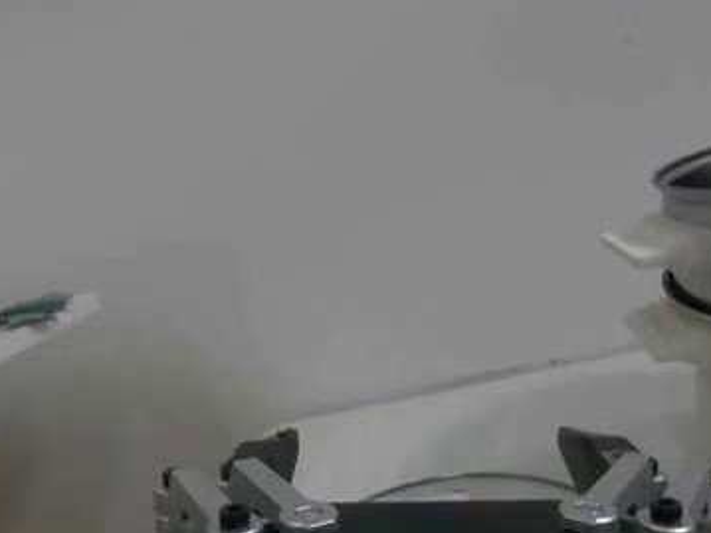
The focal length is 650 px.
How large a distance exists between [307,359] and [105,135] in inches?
12.58

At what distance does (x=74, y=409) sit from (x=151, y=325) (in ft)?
0.484

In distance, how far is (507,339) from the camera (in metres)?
0.712

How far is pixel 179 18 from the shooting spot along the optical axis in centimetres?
66.2

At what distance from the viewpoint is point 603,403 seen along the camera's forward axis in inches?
23.28

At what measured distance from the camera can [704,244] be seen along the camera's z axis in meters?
0.342

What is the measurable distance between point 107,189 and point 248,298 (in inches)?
7.36

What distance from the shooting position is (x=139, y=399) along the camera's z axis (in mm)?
770

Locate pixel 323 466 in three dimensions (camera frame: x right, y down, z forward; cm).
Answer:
(-3.0, 19.1, 61.9)

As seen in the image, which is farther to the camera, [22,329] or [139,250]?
[139,250]

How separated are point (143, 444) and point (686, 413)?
1.961ft

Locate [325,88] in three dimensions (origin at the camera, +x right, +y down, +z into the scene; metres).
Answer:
(-0.029, -0.179, 0.666)

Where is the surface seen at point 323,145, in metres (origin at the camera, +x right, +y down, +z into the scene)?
(-0.032, -0.124, 0.680)

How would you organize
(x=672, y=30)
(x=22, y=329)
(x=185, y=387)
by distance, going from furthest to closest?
(x=185, y=387)
(x=672, y=30)
(x=22, y=329)

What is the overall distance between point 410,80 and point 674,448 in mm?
417

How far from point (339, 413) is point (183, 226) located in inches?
10.49

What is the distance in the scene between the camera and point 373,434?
0.655m

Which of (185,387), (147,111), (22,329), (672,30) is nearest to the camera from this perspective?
(22,329)

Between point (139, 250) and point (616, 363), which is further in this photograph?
point (139, 250)

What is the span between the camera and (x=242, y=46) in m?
0.663

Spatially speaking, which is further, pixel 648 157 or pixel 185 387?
pixel 185 387

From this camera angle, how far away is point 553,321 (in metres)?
0.702

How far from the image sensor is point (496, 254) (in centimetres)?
69.1
